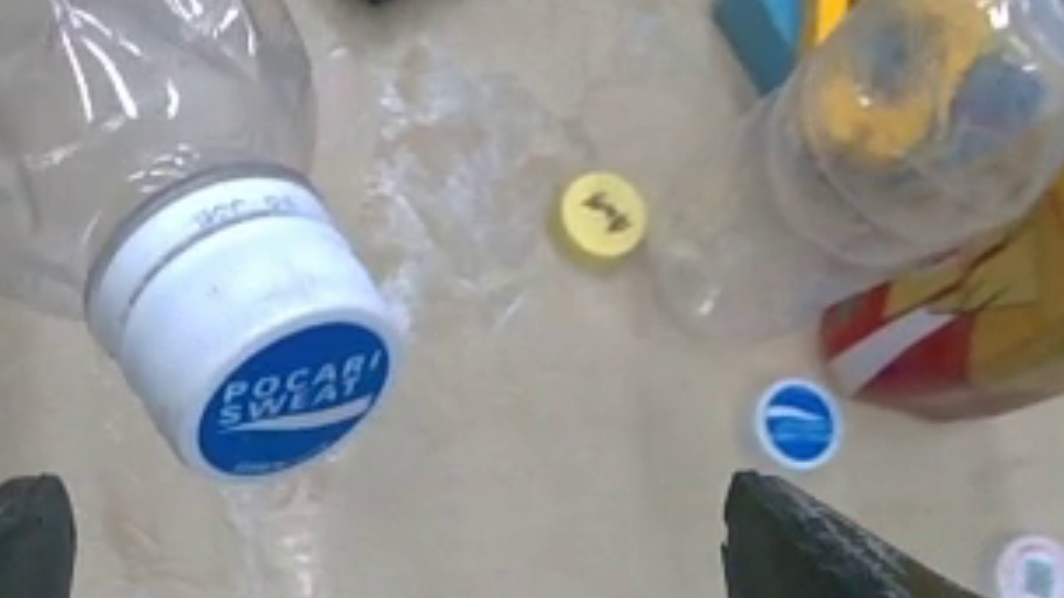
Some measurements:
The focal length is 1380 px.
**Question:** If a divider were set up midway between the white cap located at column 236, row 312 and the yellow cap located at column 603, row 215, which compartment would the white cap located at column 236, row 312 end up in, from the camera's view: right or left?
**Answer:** left

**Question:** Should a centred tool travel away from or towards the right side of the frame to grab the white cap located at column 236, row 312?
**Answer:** away from

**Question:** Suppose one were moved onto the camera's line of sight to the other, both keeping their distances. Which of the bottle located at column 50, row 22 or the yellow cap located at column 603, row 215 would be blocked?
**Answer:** the yellow cap

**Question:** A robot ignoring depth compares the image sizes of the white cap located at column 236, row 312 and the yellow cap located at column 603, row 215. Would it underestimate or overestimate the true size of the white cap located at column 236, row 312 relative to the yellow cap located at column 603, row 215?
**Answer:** overestimate

